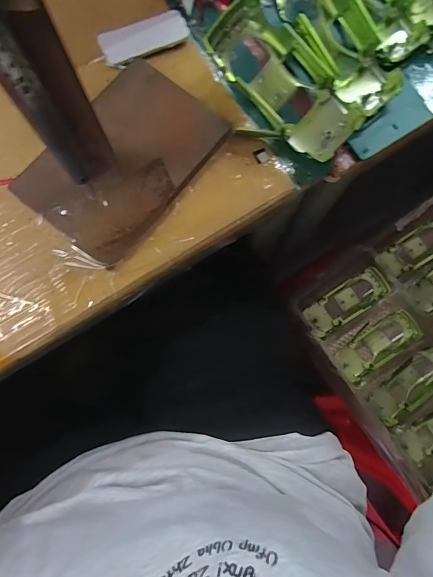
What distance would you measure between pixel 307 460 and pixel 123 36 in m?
0.44

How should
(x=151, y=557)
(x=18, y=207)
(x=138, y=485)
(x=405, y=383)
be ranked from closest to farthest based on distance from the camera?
(x=151, y=557), (x=18, y=207), (x=138, y=485), (x=405, y=383)

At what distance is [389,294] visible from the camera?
0.55 meters

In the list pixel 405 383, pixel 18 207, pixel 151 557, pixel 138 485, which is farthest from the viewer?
pixel 405 383

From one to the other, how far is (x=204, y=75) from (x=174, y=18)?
0.06 meters

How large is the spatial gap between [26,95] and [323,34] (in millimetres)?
277

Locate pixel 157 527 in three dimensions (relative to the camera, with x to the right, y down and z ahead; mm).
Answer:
(-45, 181, 270)

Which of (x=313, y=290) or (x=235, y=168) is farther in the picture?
(x=313, y=290)

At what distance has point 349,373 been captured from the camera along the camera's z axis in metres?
0.55

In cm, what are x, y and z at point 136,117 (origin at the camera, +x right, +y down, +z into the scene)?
(-6.3, -13.4, 28.7)

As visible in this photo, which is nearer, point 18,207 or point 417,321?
point 18,207

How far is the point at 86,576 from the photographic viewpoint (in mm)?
234

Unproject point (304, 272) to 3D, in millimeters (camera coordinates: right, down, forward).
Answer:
(130, -24, 531)

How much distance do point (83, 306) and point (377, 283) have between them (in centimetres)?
45.6

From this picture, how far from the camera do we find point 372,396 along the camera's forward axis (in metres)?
0.53

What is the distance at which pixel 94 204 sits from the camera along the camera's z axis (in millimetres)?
275

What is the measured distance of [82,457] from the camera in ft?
1.24

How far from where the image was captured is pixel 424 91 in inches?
12.51

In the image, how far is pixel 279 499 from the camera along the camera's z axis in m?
0.31

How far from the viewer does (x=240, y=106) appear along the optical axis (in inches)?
12.12

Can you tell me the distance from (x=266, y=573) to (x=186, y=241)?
227 mm

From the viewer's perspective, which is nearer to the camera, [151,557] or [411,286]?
[151,557]

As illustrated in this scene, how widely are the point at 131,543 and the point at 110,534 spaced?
0.83 inches
